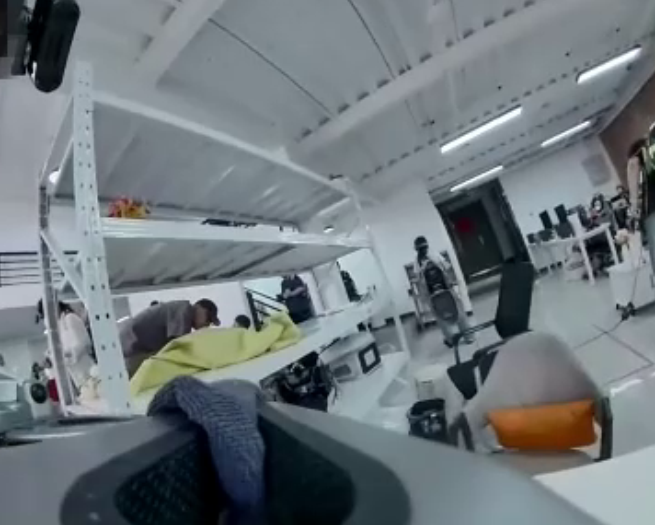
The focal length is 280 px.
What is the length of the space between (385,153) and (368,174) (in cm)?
59.1

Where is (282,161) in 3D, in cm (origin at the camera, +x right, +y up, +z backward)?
(-21.0, 51.3, -135.1)

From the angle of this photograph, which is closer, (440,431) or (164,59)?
(164,59)

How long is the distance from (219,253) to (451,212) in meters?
6.455

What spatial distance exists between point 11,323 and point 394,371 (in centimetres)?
731.0

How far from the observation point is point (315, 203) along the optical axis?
6.920ft

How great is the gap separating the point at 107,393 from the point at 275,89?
2488mm

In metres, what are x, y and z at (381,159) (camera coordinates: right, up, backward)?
(0.893, 1.601, -4.379)

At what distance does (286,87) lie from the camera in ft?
7.136

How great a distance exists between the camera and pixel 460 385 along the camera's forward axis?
1.581m

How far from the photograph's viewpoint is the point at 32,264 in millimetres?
3795

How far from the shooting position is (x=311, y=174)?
5.316 ft

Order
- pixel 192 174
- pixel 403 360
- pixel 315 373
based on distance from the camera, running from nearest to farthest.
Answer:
pixel 192 174, pixel 315 373, pixel 403 360

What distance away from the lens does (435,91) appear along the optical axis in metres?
2.971

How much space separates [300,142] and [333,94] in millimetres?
685

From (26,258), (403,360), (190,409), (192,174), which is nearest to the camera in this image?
(190,409)

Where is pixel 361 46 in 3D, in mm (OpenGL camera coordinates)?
(376, 1749, -2032)

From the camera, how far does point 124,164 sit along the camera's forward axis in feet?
2.753

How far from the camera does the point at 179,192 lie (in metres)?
1.214

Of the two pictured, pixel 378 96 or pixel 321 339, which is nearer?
pixel 321 339

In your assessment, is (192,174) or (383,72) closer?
(192,174)

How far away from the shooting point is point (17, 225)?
3.524 metres

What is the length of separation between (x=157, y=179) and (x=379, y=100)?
240.2 cm
